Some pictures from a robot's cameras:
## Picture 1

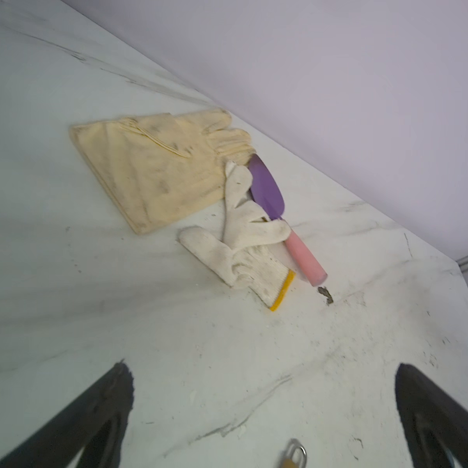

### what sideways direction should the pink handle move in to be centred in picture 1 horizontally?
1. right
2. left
2

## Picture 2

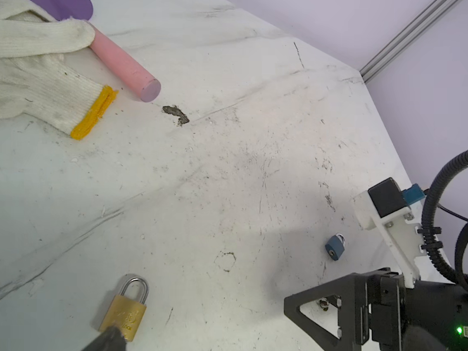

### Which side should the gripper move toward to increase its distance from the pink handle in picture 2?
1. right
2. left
1

